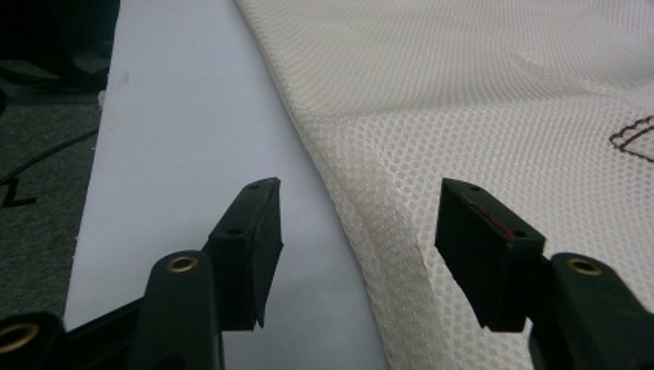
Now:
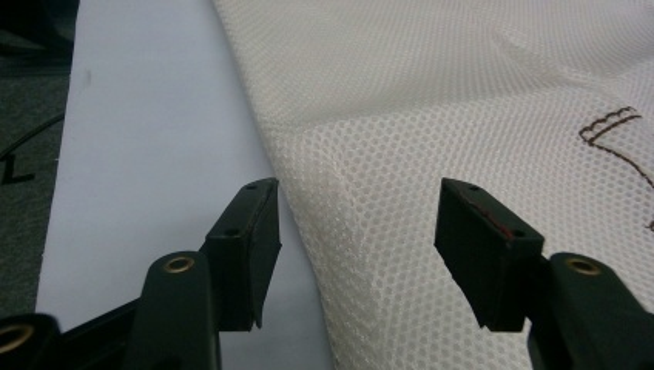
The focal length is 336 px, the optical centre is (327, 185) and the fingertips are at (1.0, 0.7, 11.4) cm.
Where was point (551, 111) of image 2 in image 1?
[581, 117]
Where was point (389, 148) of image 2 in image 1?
[430, 142]
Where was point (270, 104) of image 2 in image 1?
[308, 101]
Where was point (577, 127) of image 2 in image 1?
[607, 133]
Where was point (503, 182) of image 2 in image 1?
[540, 182]
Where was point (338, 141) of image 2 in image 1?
[381, 132]
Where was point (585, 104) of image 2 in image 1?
[613, 111]
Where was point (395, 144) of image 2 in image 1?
[435, 138]
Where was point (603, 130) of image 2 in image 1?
[634, 136]
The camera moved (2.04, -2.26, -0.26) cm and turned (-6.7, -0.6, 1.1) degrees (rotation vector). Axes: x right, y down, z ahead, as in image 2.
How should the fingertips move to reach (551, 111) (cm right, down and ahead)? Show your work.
Match in image 1: (581, 117)
Lens distortion: small
With the camera's turn undone = (581, 117) rotated by (6.7, 0.6, -1.1) degrees = (593, 69)
Disparity in x = 593 - 551 = 42 px
Pixels from centre = 593 - 327 = 266 px
Depth = (focal length * move right - pixels from centre * move ahead) / disparity = (336 * 2.04 - 266 * (-0.26)) / 42 = (685.44 - (-69.16)) / 42 = 754.6 / 42 = 18.0 cm
Right of the camera = (x - centre x) * depth / focal length = (551 - 327) * 18.0 / 336 = 12.0 cm
Down from the camera = (y - centre y) * depth / focal length = (111 - 185) * 18.0 / 336 = -4.0 cm
Offset = (right, down, depth) - fingertips = (12.0, -4.0, 18.0) - (1.0, 0.7, 11.4) = (11.0, -4.7, 6.6) cm
Between the fingers? no
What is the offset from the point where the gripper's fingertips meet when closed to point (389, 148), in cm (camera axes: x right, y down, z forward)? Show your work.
Match in image 1: (430, 142)
Lens distortion: small
With the camera's turn undone = (430, 142) rotated by (6.7, 0.6, -1.1) degrees = (435, 99)
Disparity in y = 99 - 148 = -49 px
Pixels from centre = 99 - 185 = -86 px
Depth = (focal length * move down - pixels from centre * move ahead) / disparity = (336 * (-2.26) - (-86) * (-0.26)) / (-49) = (-759.36 - 22.36) / (-49) = -781.72 / (-49) = 16.0 cm
Right of the camera = (x - centre x) * depth / focal length = (389 - 327) * 16.0 / 336 = 3.0 cm
Down from the camera = (y - centre y) * depth / focal length = (148 - 185) * 16.0 / 336 = -1.8 cm
Offset = (right, down, depth) - fingertips = (3.0, -1.8, 16.0) - (1.0, 0.7, 11.4) = (2.0, -2.5, 4.6) cm
Between the fingers? no
